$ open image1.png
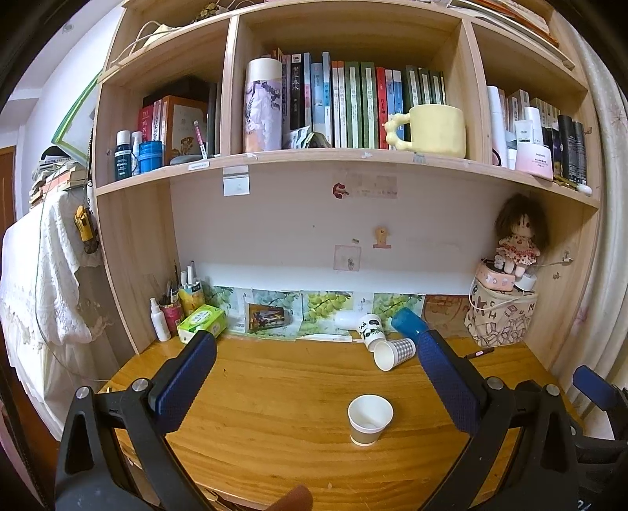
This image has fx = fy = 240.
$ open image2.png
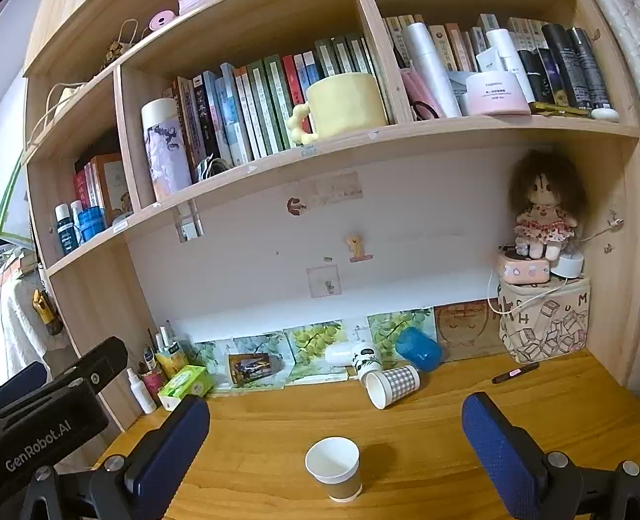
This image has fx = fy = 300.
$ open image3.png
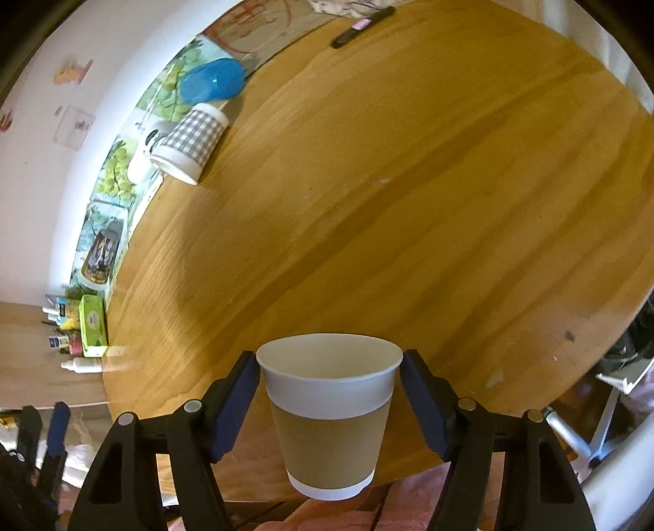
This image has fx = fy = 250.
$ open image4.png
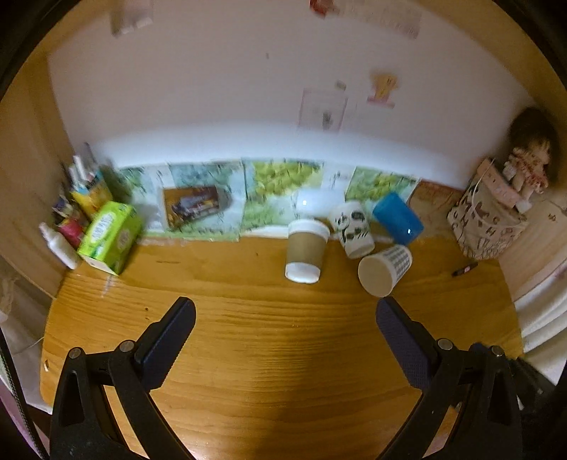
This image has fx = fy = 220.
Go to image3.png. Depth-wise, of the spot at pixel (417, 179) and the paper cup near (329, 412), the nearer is the paper cup near (329, 412).
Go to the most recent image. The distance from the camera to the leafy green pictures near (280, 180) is 41.3 cm.
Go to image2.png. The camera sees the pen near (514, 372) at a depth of 46.6 cm.
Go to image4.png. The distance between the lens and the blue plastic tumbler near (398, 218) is 38.8 cm.
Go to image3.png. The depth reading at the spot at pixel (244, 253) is 20.3 cm.
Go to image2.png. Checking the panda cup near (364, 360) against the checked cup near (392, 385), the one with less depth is the checked cup.
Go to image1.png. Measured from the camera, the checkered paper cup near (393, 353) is 48.1 cm away.
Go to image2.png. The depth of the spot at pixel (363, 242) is 65.0 cm.
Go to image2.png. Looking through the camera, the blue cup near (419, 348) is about 58.8 cm away.
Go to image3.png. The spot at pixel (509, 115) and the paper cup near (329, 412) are 21.9 cm apart.
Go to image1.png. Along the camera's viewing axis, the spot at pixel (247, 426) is 36.3 cm out.
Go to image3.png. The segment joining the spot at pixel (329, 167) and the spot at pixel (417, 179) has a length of 6.7 cm.
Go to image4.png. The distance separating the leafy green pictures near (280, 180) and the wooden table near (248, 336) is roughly 28.5 cm.
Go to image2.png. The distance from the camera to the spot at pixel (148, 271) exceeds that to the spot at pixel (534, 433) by 45.2 cm.
